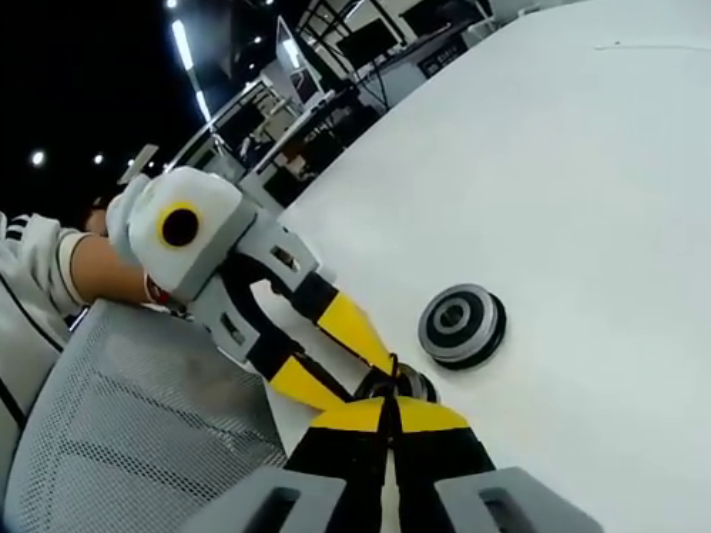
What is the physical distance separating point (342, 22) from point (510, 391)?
16.096 ft

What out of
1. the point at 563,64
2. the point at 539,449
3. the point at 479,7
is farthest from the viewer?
the point at 479,7

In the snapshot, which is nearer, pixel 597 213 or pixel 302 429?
pixel 597 213

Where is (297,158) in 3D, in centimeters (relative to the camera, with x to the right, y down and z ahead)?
(-76.5, -136.8, 365.5)

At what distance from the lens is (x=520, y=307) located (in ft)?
0.446

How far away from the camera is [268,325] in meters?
0.173

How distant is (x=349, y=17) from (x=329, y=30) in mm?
431

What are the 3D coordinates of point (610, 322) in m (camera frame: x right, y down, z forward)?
(0.110, 0.026, 0.095)

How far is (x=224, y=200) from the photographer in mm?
162

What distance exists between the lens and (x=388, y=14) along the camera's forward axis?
2915mm

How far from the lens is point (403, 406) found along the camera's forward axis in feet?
0.312

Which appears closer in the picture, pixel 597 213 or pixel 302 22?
pixel 597 213

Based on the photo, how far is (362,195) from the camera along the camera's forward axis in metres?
0.374

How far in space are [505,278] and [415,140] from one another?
30.0 cm

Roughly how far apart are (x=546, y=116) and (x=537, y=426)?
0.267m

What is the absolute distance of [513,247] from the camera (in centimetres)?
16.3

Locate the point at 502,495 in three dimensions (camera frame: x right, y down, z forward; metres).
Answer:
(0.030, 0.050, 0.045)

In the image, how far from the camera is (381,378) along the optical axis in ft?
0.470

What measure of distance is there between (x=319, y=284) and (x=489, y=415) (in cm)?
10.5

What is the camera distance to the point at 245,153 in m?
3.434

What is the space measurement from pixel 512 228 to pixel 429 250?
6.4cm

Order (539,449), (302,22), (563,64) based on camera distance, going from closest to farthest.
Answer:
(539,449), (563,64), (302,22)

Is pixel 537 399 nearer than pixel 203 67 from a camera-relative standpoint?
Yes
